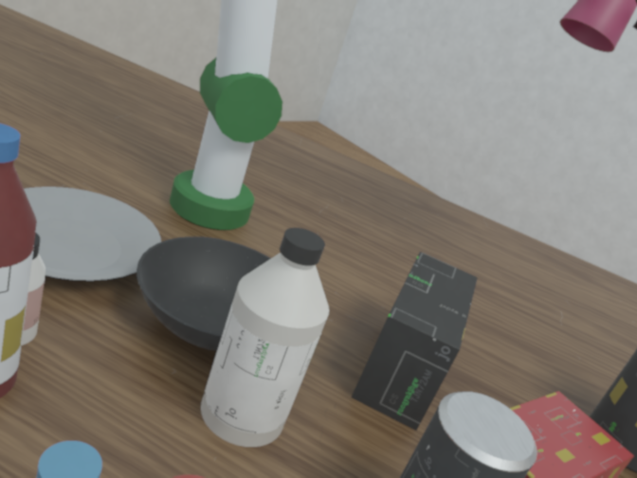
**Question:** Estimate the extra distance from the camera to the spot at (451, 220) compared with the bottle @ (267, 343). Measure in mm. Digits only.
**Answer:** 609

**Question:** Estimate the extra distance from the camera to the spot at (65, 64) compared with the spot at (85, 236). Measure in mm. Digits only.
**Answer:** 463

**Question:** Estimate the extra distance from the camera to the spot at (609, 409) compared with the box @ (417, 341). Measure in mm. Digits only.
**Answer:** 93

